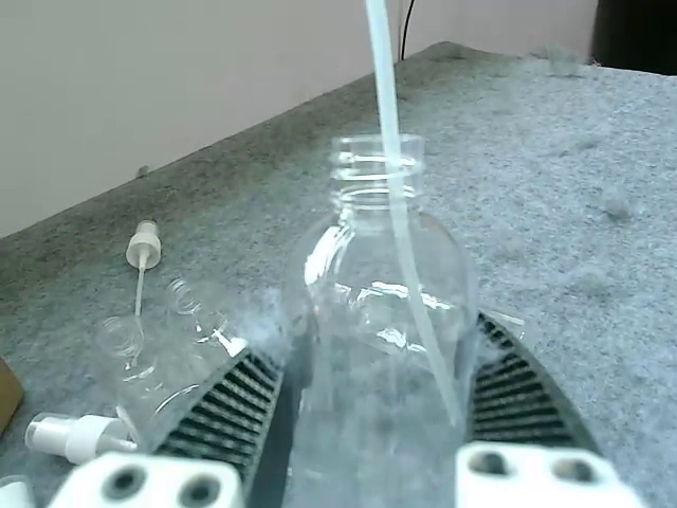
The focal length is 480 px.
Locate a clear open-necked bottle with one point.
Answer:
(376,275)

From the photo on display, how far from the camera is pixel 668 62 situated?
41.23 inches

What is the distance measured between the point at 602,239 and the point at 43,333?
365 mm

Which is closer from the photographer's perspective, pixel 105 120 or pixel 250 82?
pixel 105 120

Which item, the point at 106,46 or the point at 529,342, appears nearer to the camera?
the point at 529,342

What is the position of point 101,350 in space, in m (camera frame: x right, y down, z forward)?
(-0.142, 0.059, 0.287)

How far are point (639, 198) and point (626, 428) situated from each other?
0.649 ft

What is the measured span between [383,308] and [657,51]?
1.24 metres

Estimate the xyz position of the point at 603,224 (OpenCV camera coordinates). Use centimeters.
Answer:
(17.9, -1.9, 32.4)

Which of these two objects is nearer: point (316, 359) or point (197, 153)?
point (316, 359)

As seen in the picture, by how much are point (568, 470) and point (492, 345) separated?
3.9 cm

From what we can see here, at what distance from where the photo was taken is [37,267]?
1.203ft

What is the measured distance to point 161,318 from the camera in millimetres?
304

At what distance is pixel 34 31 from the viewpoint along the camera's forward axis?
1.209 feet

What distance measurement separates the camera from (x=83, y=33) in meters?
0.39

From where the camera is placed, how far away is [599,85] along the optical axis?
51.1 cm

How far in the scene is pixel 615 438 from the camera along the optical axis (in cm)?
20.7

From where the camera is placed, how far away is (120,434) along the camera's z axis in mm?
232
